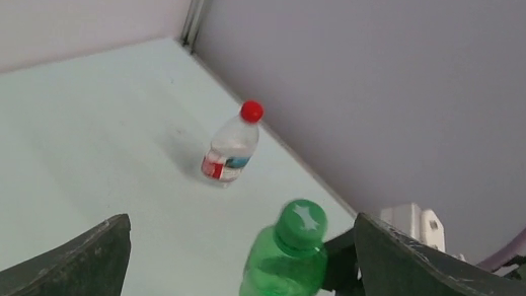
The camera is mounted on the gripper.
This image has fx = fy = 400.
If two balls were rolled at equal speed straight from the camera, one to the green bottle located at (285, 271) and one to the red cap located at (250, 108), which object would be hit later, the red cap located at (250, 108) or the green bottle located at (285, 271)? The red cap.
Which fits the blank to make this true, farther from or closer to: 'the red cap located at (250, 108) is ___ the camera than the green cap located at (300, 228)'? Farther from.
